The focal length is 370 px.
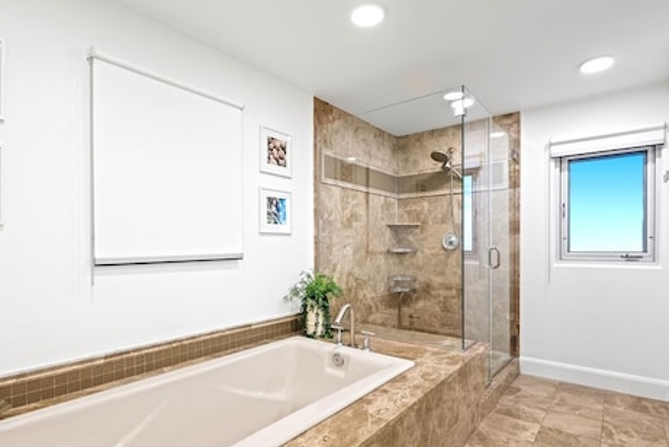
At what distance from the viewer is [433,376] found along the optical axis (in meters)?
1.92

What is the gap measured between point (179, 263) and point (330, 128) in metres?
1.76

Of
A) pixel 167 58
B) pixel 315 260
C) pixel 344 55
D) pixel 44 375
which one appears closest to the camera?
pixel 44 375

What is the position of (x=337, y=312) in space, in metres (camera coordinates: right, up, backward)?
(0.02, -0.73, -2.97)

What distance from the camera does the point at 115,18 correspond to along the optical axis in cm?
183

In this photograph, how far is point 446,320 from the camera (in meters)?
2.82

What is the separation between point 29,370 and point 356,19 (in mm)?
2255

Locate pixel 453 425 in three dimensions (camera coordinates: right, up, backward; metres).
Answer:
(0.65, -1.12, -2.01)

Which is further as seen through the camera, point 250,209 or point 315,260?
point 315,260

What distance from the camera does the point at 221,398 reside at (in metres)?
1.92

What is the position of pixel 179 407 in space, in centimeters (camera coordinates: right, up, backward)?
(-76, -90, -173)

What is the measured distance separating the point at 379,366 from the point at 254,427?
0.79 meters

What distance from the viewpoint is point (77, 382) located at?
156 cm

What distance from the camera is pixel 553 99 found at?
125 inches

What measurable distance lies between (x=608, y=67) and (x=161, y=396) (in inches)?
132

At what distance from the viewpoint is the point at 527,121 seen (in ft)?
11.2

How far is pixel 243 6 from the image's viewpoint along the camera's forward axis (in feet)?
6.17

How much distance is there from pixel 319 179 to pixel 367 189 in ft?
1.82

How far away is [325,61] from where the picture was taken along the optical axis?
2.47 m

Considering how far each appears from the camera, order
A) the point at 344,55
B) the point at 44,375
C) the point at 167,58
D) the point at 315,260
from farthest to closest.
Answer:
the point at 315,260, the point at 344,55, the point at 167,58, the point at 44,375

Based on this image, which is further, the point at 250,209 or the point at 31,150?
the point at 250,209

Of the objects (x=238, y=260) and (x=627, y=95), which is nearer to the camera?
(x=238, y=260)

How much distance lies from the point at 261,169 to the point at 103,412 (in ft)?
5.39
